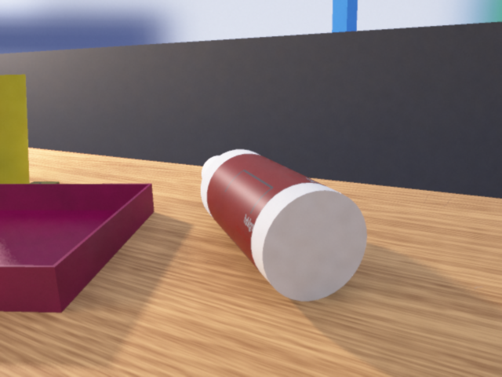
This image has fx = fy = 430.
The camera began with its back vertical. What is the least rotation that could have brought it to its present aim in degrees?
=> 15
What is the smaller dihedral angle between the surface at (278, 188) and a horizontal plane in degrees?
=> 24
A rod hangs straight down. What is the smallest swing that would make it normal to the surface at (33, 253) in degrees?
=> 0
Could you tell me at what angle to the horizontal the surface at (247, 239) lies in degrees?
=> 89
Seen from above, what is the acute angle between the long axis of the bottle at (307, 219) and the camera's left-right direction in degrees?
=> 70
